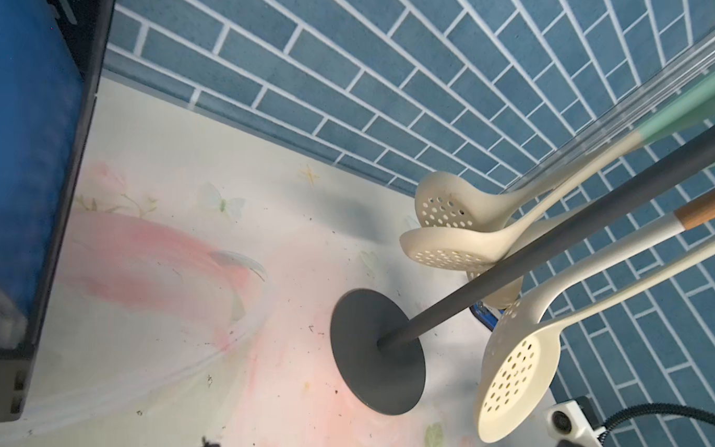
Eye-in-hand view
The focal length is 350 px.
Seen from the camera, of the rack @ (x=373, y=351) and the point at (x=262, y=321) the further one is the rack @ (x=373, y=351).
The rack @ (x=373, y=351) lies at a distance from the point at (x=262, y=321) of about 0.129 m.
The point at (x=96, y=263) and the point at (x=258, y=362) sit about 0.138 m from each other.
